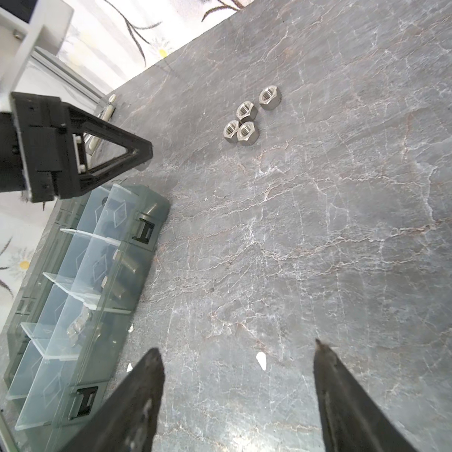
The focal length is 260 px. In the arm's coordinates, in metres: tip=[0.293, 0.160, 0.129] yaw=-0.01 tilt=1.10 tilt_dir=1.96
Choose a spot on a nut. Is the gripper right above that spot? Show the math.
Nut: pixel (271, 98)
Going straight down, the gripper lands at: (336, 362)
Error right in the image ≈ -0.020 m
Error up in the image ≈ 0.252 m
Image right, in the arm's axes = (cos(yaw), sin(yaw)) = (cos(-0.01), sin(-0.01)) = (1.000, -0.010)
Image up, in the arm's axes = (-sin(yaw), cos(yaw)) = (0.010, 1.000)
Move = error right × image right + error up × image up = -0.020 × (1.000, -0.010) + 0.252 × (0.010, 1.000) = (-0.017, 0.252) m
Goal = tip + move = (0.293, 0.160) + (-0.017, 0.252) = (0.276, 0.412) m
Length of the move = √((-0.017)² + 0.252²) = 0.253 m
Lined up (within 0.02 m)? 0.253 ≥ 0.02, so no
